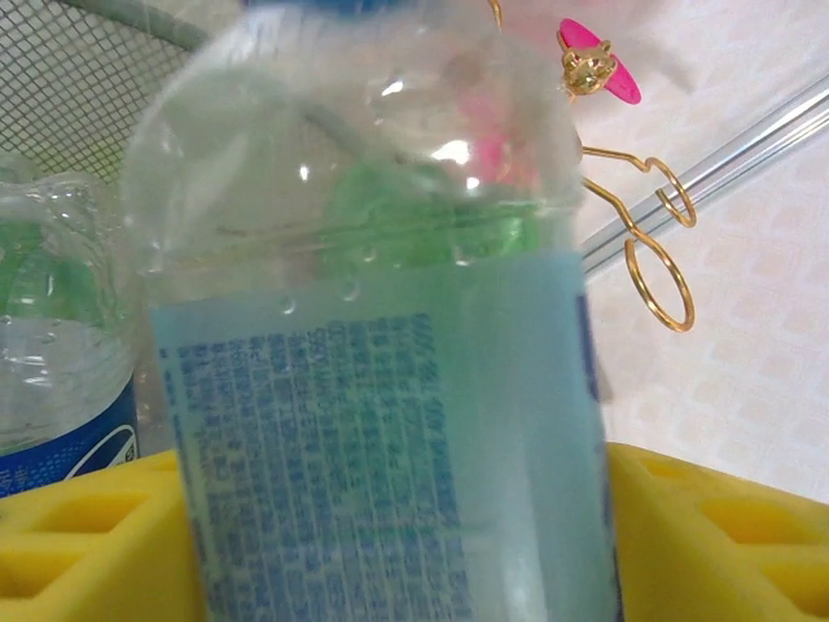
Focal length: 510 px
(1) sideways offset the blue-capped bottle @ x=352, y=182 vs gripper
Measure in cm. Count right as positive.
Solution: -0.8
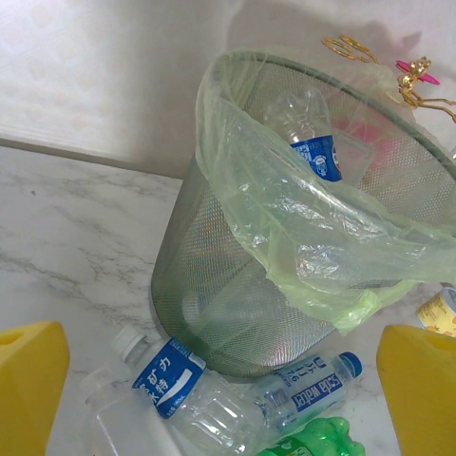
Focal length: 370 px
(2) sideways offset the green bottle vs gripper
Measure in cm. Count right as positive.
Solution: 10.2
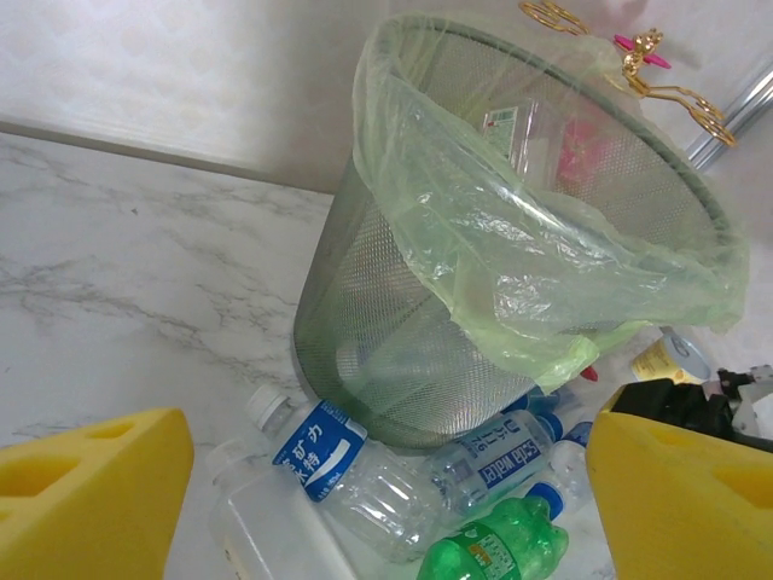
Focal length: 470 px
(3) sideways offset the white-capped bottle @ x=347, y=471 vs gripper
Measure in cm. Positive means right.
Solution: -3.1
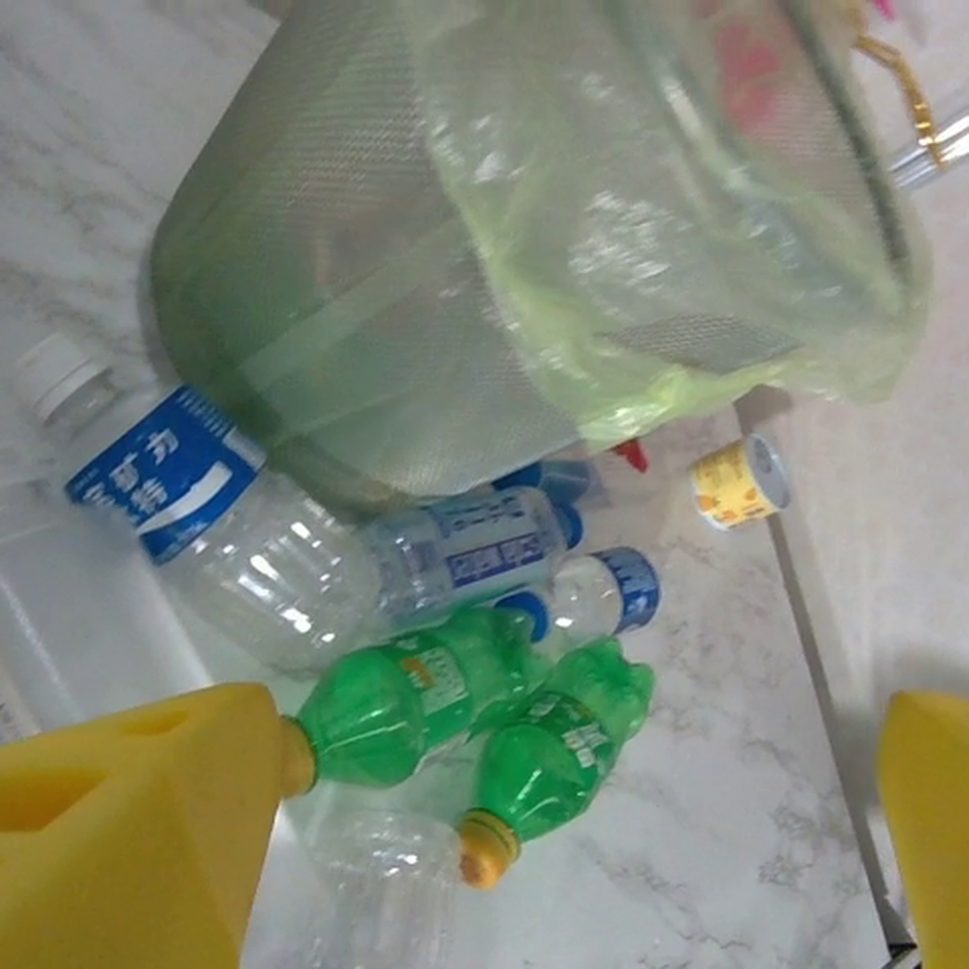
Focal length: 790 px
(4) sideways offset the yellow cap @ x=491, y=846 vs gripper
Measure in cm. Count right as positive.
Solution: -4.1
